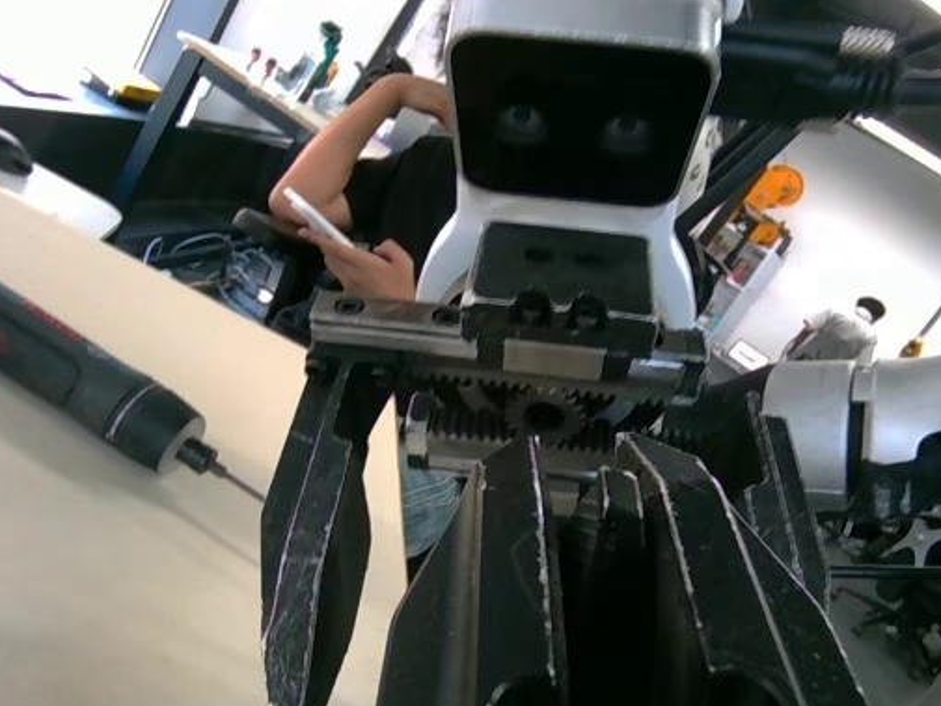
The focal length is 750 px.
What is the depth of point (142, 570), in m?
0.318
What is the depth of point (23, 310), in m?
0.370
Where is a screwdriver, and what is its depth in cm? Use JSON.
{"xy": [133, 412], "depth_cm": 36.5}
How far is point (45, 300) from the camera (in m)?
0.438
